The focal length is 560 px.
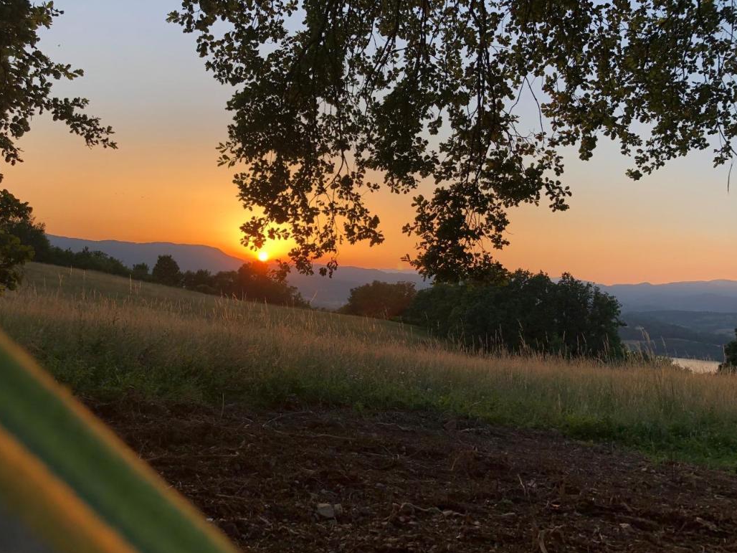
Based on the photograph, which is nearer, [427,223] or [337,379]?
[427,223]

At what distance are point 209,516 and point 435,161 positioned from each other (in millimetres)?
3933

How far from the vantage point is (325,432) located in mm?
4849

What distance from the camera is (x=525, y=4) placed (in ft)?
19.6

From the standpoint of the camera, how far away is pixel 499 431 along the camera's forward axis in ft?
19.5

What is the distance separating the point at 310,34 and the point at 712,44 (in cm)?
417

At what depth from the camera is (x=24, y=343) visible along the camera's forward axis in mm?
5984

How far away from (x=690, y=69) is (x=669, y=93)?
0.44m

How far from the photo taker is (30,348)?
19.2ft

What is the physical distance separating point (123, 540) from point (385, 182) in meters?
5.53

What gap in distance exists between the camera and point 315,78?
544 cm

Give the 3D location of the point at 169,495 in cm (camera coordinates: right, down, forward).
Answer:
(-19, 21, 53)

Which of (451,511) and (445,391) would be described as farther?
(445,391)

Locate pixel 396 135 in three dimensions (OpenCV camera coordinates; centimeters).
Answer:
(26, -133, 532)

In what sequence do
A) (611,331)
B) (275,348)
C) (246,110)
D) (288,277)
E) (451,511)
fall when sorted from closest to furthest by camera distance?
(451,511) → (246,110) → (288,277) → (275,348) → (611,331)

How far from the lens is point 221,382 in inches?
237

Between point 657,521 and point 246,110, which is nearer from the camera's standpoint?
point 657,521

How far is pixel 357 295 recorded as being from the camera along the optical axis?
58.1 metres

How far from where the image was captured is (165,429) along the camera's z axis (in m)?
4.08

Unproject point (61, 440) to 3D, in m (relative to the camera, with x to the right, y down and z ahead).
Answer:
(-0.26, 0.14, 0.47)

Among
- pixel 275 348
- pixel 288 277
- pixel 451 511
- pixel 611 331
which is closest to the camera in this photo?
pixel 451 511

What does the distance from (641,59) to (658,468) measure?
4.01 metres

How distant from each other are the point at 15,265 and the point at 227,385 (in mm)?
2632
